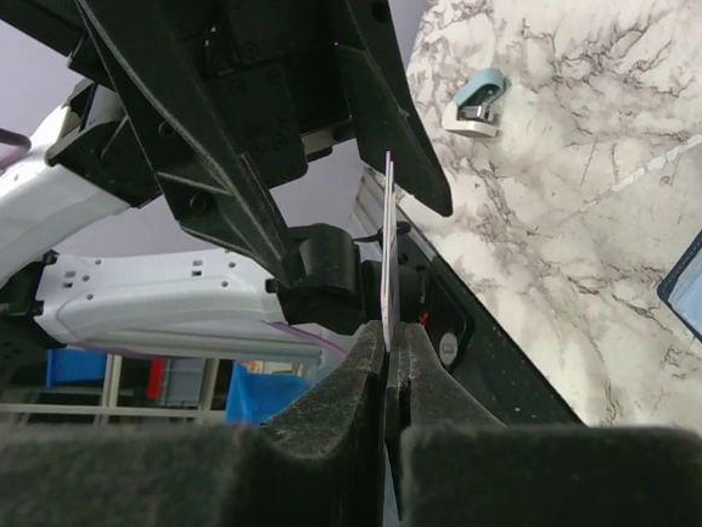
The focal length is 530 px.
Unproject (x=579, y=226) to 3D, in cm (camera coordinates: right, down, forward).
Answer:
(14.8, -2.4, 32.6)

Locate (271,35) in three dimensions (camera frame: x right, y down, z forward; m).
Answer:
(-0.030, -0.088, 0.209)

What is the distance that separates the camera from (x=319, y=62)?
22.4cm

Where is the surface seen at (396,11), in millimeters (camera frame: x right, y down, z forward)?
(58, -321, 669)

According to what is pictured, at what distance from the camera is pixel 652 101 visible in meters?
0.282

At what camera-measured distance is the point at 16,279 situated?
457 mm

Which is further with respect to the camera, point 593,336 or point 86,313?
point 86,313

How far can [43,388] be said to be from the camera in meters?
2.620

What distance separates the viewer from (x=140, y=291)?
46.4cm

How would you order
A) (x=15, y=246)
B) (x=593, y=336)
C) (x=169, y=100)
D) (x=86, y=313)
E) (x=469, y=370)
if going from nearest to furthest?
(x=169, y=100)
(x=593, y=336)
(x=15, y=246)
(x=469, y=370)
(x=86, y=313)

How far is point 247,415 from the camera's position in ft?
2.753

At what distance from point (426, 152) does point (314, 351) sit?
0.677m

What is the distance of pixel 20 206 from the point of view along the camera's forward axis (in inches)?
14.06

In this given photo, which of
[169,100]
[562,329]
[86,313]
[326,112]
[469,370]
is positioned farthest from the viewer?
[86,313]

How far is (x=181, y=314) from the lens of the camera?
1.579 ft

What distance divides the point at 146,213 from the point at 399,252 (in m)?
0.350

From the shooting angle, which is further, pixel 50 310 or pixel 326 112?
pixel 50 310

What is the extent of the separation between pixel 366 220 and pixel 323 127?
0.494m

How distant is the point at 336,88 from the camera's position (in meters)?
0.234

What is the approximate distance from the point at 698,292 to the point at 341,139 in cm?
18.3

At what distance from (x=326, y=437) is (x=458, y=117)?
42.8 cm

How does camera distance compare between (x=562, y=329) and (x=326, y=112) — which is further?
(x=562, y=329)

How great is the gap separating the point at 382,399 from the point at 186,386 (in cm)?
268.1
